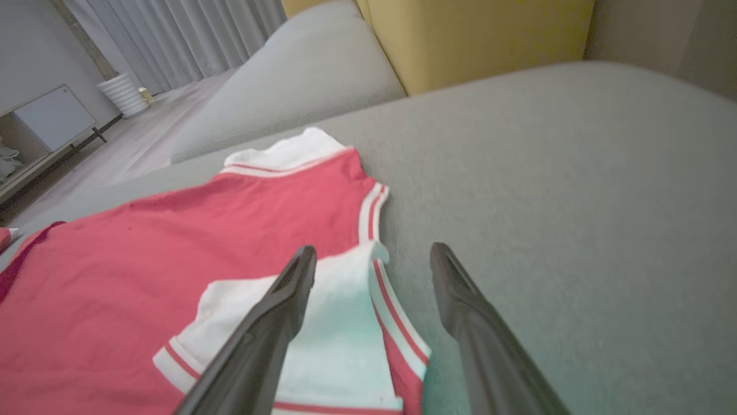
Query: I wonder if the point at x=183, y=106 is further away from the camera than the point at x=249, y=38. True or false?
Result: false
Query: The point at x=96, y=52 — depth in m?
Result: The range from the camera to the point at x=96, y=52 is 2.55 metres.
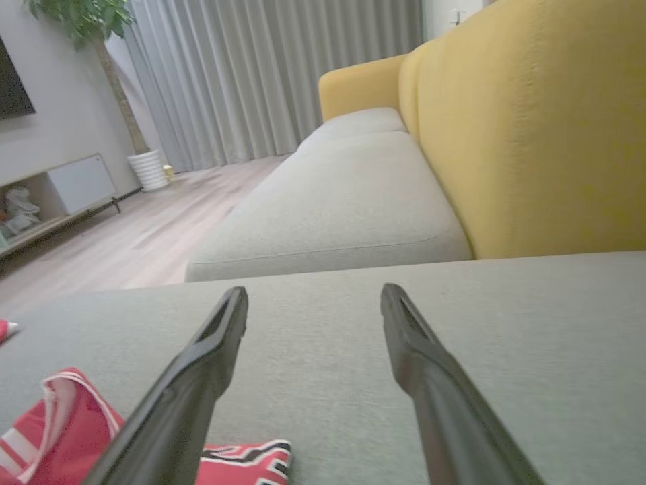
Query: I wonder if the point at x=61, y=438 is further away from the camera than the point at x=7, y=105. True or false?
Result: false
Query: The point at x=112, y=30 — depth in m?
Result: The range from the camera to the point at x=112, y=30 is 2.87 metres.
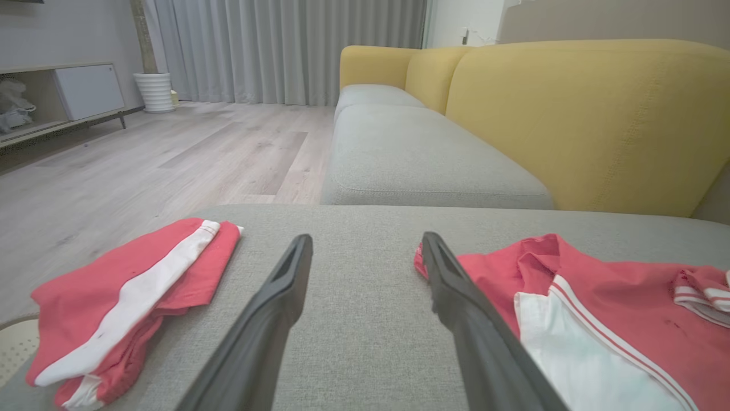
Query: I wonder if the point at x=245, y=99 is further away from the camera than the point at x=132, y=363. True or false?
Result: true
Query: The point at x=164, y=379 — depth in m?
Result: The range from the camera to the point at x=164, y=379 is 0.21 metres.
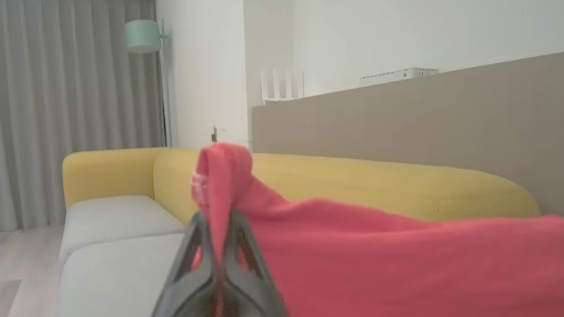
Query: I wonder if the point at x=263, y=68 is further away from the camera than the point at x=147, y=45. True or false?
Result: false
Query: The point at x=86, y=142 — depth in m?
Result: The range from the camera to the point at x=86, y=142 is 3.39 metres.
